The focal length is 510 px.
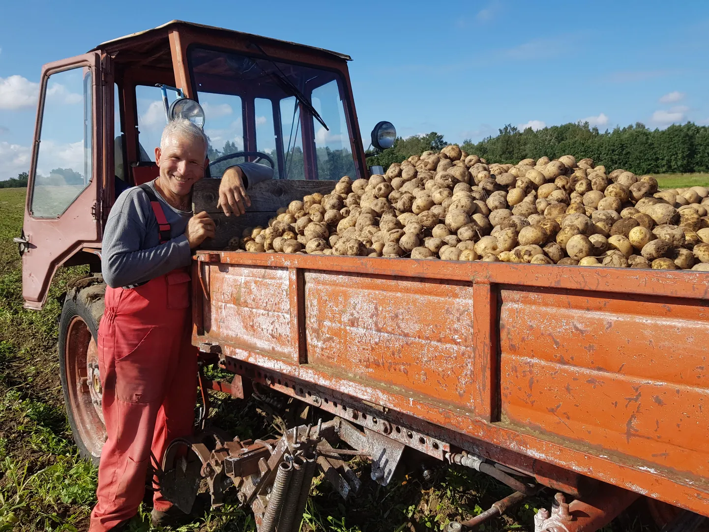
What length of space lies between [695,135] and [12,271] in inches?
1956

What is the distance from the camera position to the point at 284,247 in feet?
9.89

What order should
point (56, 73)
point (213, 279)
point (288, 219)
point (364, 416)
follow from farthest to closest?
point (56, 73) → point (288, 219) → point (213, 279) → point (364, 416)

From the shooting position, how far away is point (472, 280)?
1716mm

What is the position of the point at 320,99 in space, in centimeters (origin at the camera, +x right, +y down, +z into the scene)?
(-31, -151, 464)

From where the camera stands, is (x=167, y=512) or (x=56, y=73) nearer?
(x=167, y=512)

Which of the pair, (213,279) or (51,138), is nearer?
(213,279)

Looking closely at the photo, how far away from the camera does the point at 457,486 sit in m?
3.29

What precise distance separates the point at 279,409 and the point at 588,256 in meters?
2.21

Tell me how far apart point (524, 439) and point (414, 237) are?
1.37 m

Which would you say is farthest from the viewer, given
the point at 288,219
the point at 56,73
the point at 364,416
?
the point at 56,73

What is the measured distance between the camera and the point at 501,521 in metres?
3.09

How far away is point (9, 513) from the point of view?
331cm

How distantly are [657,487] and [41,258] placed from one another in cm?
456

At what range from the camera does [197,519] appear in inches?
133

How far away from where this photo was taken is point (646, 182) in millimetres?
2936

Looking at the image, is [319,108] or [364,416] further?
[319,108]

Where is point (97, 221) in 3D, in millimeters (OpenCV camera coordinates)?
(-1917, -335, 3811)

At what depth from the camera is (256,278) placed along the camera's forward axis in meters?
2.60

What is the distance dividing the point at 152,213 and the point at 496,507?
237 cm

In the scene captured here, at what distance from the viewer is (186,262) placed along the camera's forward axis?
2.94m

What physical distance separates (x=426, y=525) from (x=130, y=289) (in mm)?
2223

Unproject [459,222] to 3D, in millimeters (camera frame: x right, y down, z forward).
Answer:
(574, -234, 2787)
